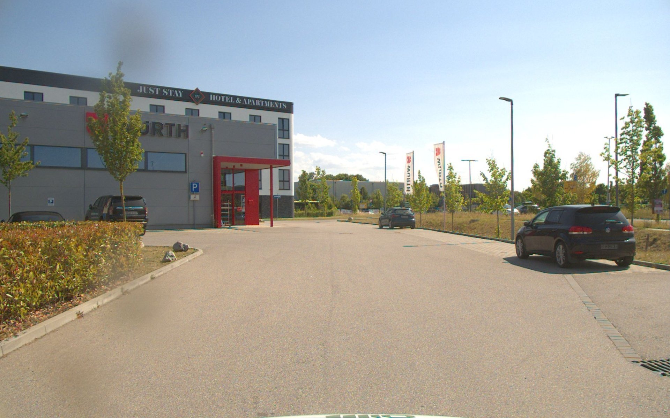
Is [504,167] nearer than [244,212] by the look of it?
Yes

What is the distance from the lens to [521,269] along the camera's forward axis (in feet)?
43.7

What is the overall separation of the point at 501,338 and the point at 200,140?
31.4 m

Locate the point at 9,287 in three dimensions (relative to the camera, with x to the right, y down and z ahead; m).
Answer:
(-3.70, 0.87, 6.29)

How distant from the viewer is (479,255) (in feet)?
56.1

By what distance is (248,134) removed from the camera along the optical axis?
37502mm

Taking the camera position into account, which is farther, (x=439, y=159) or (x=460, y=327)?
(x=439, y=159)

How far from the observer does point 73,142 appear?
31244 mm

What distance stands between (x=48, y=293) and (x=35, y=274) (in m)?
0.54

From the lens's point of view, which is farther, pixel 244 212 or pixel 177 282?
pixel 244 212

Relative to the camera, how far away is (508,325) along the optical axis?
286 inches

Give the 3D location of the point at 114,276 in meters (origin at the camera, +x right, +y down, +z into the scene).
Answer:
(-4.09, 1.22, 10.21)

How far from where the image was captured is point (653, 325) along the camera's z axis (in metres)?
7.12

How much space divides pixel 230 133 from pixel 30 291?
3048cm

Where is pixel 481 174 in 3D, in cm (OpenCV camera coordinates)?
(914, -192, 3653)

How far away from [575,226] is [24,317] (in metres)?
11.6

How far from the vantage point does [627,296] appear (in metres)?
9.28

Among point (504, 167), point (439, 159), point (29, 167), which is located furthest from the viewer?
point (439, 159)

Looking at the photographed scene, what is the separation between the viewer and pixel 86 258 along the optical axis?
8.72m

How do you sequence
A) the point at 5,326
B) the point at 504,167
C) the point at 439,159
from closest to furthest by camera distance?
the point at 5,326, the point at 504,167, the point at 439,159

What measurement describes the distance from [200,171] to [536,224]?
2461 cm

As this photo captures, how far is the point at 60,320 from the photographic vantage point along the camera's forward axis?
7.07m

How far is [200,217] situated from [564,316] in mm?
30111
